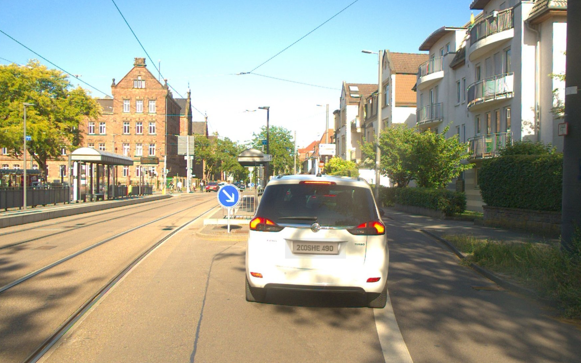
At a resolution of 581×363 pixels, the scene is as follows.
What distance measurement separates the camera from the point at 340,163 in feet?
196

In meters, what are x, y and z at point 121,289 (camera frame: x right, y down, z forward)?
(-2.43, 1.48, 7.69)

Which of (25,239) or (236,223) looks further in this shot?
(236,223)

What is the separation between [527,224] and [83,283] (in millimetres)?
13211

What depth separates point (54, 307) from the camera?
672 cm

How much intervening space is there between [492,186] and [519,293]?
10999mm

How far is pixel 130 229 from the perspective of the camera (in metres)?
17.7

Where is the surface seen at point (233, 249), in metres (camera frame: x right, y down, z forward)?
(-1.30, 1.49, 12.29)

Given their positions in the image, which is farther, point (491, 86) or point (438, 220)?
point (491, 86)

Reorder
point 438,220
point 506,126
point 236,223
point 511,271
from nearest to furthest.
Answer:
point 511,271
point 236,223
point 438,220
point 506,126

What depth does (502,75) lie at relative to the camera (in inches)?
1060

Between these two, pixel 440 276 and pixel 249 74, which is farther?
pixel 249 74

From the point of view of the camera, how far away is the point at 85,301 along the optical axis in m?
6.96

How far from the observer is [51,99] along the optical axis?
53.4 metres

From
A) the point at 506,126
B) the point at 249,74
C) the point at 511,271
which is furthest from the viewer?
the point at 506,126

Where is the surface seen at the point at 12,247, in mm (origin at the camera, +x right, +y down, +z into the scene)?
(-6611, 1504, 12760)

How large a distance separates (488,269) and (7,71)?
53.0 m

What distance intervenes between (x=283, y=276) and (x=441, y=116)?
3155cm

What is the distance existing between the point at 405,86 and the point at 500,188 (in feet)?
110

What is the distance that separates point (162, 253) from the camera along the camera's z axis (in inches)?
460

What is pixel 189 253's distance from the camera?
11.9 m

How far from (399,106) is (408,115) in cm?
116

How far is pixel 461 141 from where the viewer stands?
33609 mm
